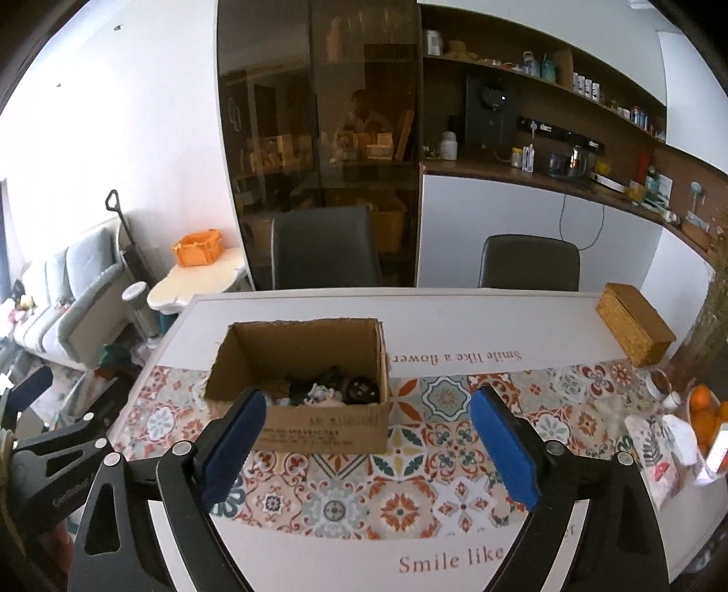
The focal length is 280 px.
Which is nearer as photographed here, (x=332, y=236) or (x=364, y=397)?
(x=364, y=397)

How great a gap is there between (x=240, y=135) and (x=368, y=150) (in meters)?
0.580

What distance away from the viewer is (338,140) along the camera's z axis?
1022 millimetres

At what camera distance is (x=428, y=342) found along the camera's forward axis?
22.73 inches

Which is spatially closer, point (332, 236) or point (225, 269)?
point (332, 236)

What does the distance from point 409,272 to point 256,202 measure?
833mm

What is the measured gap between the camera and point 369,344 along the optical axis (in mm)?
429

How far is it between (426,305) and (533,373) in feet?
0.999

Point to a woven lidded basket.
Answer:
[635, 323]

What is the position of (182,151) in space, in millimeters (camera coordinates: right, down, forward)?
(-1124, -981, 1210)

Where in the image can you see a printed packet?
[655,451]

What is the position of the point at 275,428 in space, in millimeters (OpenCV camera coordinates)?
(-120, 148, 328)

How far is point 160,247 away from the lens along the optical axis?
5.217 ft

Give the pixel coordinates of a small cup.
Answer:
(660, 383)

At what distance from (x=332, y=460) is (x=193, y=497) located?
1.222 ft

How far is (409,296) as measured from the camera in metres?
0.708

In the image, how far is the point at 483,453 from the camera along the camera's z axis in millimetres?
374

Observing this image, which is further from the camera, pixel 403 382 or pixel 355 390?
pixel 403 382

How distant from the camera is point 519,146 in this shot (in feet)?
3.713

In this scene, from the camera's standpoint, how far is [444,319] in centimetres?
63.2
